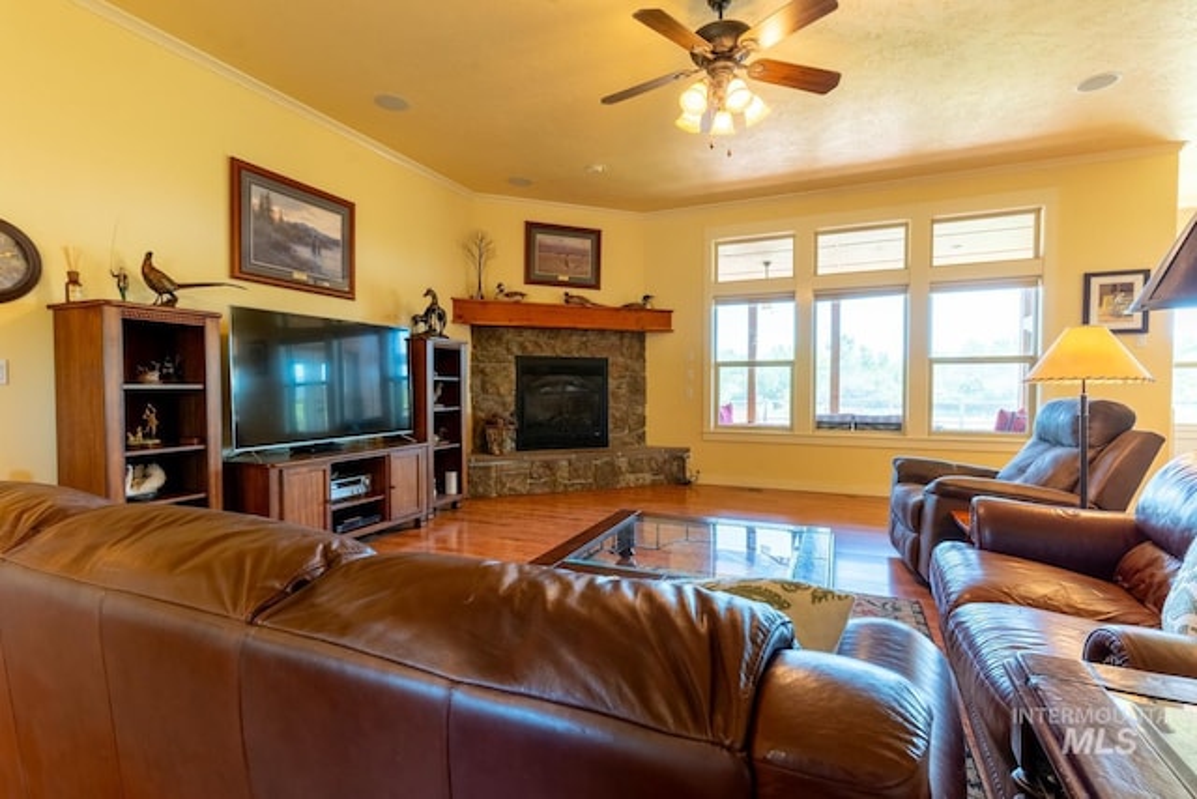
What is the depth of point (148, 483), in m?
2.723
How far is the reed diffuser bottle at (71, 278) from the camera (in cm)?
255.2
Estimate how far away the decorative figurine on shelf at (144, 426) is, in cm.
282.8
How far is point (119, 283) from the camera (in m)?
2.725
